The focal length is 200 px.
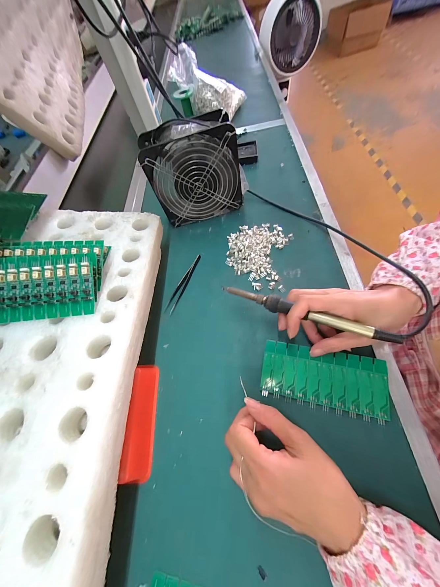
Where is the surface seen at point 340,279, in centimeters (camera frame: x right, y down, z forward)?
(18.1, -2.1, 30.8)

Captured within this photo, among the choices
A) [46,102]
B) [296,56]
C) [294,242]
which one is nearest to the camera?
[294,242]

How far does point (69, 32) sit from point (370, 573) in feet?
3.93

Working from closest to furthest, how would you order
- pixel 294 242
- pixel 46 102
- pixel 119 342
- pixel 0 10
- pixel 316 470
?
1. pixel 316 470
2. pixel 119 342
3. pixel 294 242
4. pixel 0 10
5. pixel 46 102

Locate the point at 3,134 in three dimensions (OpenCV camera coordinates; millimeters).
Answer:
(-839, -615, 791)

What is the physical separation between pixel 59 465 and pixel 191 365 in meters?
0.16

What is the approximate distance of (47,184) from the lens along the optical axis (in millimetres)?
537

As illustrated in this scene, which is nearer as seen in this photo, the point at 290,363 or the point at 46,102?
the point at 290,363

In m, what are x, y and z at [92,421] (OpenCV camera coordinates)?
(-0.116, 0.117, 0.185)

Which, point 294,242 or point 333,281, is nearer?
point 333,281

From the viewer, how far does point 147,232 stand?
0.33m

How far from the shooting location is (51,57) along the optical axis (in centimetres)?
53.6

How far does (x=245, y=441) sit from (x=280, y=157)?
544mm

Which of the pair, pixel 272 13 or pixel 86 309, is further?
pixel 272 13

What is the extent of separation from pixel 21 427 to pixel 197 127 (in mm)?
398

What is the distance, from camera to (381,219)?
1.48m

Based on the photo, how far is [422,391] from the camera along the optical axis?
0.29 metres

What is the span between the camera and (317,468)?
0.557ft

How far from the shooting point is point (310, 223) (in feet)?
1.20

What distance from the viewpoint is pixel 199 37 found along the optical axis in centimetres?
93.6

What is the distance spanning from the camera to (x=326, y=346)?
243mm

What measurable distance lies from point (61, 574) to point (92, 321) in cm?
19.3

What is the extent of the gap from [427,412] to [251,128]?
683mm
